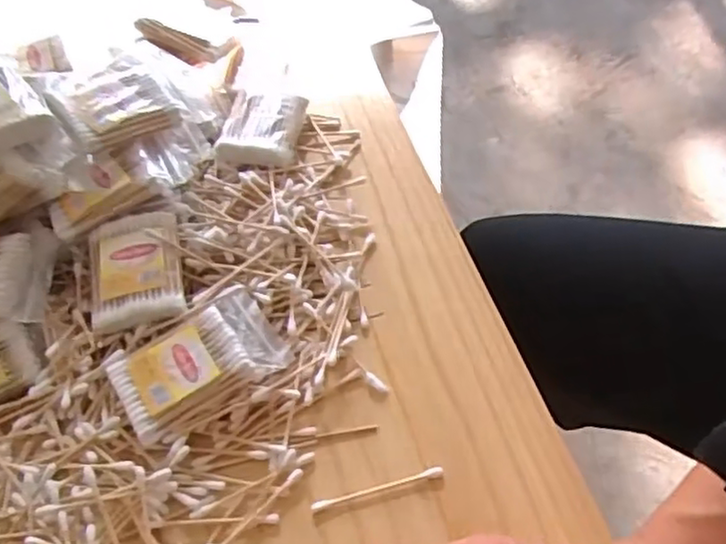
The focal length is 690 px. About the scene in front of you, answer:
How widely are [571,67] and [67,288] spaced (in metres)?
1.088

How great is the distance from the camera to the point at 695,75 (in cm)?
124.6

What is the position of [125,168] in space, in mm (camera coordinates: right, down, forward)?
(-152, -67, 446)

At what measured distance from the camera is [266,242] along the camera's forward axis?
44.9 centimetres

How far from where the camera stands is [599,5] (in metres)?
1.363

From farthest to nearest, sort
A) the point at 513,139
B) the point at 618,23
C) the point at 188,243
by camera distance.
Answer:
the point at 618,23 → the point at 513,139 → the point at 188,243

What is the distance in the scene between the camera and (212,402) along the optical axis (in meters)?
0.384

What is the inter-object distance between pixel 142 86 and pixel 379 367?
0.810 ft

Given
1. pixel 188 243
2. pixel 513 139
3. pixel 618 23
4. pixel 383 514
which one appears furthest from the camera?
pixel 618 23

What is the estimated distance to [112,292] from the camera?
1.356 feet

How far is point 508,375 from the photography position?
0.404 meters

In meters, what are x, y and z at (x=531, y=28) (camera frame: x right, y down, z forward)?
(0.336, -0.486, 1.377)

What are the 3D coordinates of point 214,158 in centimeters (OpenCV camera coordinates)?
(-10.5, -8.1, 49.3)

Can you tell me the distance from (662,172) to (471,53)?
43.8cm

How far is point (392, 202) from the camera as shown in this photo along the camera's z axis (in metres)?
0.477

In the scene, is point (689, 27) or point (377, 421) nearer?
point (377, 421)

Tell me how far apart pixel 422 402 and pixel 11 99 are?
1.022ft

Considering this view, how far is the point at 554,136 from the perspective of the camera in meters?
1.193

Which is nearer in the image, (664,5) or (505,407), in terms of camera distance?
(505,407)

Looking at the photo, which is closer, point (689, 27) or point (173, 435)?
point (173, 435)

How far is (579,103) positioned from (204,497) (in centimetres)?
107.4

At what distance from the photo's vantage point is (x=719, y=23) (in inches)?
50.95

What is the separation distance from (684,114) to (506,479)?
1026mm
